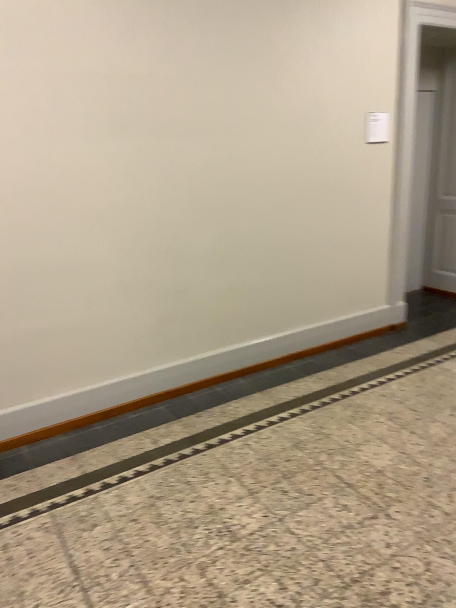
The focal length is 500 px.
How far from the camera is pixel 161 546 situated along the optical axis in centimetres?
201

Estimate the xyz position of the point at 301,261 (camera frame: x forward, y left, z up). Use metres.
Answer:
(3.68, -0.55, 0.26)

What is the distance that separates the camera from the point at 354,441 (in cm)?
266

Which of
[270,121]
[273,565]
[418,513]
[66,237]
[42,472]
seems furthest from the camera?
[270,121]

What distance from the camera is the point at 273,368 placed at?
141 inches

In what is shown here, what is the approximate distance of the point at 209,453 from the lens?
262 centimetres

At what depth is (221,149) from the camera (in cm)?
312

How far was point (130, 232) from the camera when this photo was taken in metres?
2.93

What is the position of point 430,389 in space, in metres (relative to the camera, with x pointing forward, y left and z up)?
(3.23, -1.30, -0.59)

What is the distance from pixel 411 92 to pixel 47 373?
3.20 m

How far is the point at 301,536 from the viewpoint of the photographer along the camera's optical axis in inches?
79.7

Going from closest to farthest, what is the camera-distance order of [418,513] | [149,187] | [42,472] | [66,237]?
[418,513] < [42,472] < [66,237] < [149,187]

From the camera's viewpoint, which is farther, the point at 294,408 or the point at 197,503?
the point at 294,408

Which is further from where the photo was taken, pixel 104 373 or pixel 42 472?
pixel 104 373

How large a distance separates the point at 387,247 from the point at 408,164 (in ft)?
2.16

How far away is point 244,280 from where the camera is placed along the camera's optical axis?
344 centimetres

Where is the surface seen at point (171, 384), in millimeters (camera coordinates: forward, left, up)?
(3271, 364, -569)

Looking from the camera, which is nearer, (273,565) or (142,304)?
(273,565)

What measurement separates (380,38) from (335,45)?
399 millimetres

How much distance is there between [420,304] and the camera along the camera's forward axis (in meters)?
4.54

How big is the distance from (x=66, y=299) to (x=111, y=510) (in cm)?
116

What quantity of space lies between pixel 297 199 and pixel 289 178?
0.16 m

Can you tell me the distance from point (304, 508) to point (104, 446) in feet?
3.70
